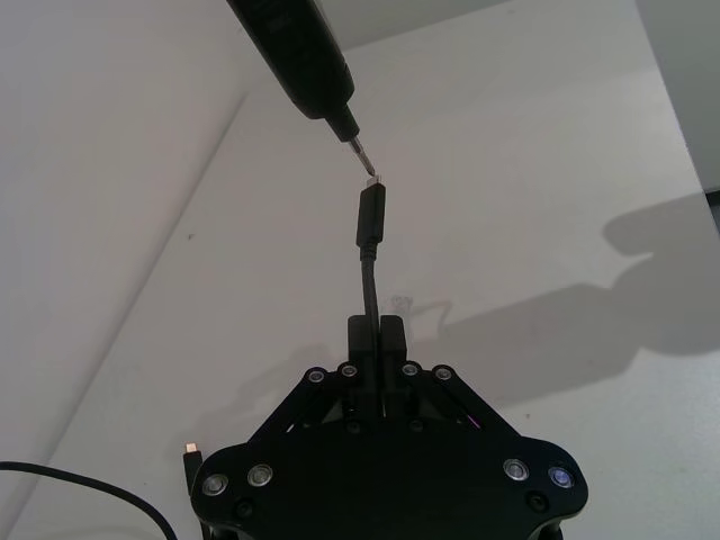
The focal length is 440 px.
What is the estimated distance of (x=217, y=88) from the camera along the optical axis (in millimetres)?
713

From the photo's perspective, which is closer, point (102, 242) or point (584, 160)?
point (584, 160)

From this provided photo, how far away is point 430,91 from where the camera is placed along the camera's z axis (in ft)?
1.749

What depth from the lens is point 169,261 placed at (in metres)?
0.546

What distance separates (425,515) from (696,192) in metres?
0.321

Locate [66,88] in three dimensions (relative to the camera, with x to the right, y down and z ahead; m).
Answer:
(-0.317, -0.199, 0.475)

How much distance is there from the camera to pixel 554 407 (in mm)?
255

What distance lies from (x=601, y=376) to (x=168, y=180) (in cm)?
56.4

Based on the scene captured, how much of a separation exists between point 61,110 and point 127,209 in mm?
127

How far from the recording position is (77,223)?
49.0 cm

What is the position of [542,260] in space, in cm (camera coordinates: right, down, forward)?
(13.3, -0.8, 31.9)

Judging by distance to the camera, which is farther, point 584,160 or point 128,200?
point 128,200

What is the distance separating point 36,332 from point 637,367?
517 mm

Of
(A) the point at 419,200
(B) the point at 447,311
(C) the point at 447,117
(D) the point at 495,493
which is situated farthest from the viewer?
(C) the point at 447,117

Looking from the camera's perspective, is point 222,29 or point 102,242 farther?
point 222,29

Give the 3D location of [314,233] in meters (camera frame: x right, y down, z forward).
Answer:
(-0.044, -0.038, 0.443)

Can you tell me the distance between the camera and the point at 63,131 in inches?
18.68

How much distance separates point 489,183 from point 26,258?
1.499ft

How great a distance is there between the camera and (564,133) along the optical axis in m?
0.395

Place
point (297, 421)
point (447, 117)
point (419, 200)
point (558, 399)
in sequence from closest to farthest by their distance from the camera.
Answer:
point (297, 421) → point (558, 399) → point (419, 200) → point (447, 117)

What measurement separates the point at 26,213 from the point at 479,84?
1.645ft

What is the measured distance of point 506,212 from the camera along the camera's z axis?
1.189ft

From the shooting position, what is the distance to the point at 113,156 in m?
0.530
